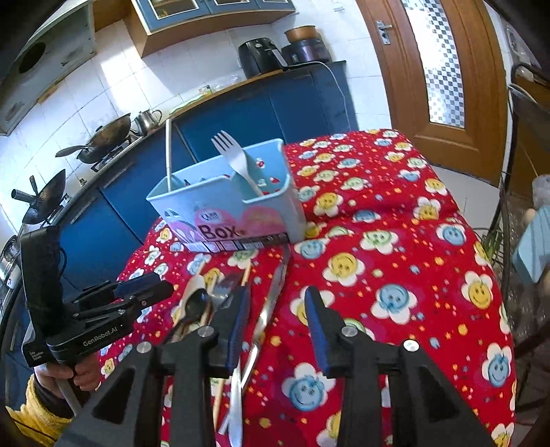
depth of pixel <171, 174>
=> Its depth is about 0.277 m.
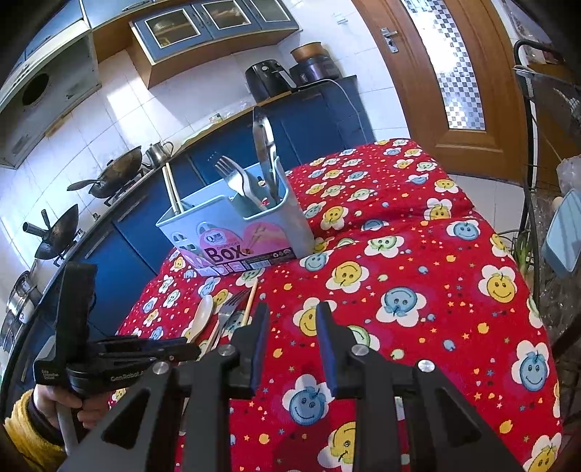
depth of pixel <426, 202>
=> Its depth is about 0.230 m.
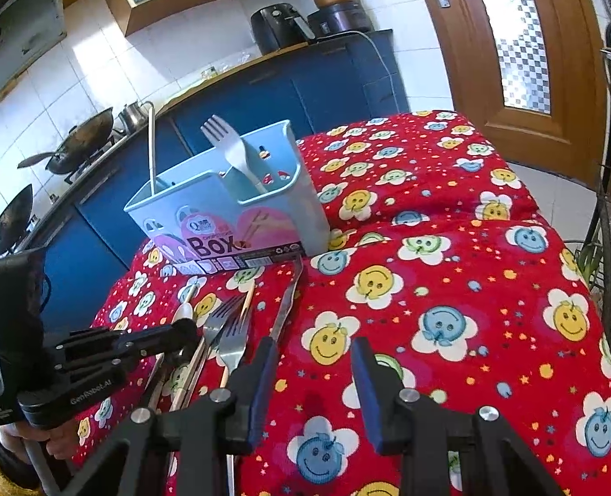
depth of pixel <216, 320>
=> Its depth is about 0.210 m.
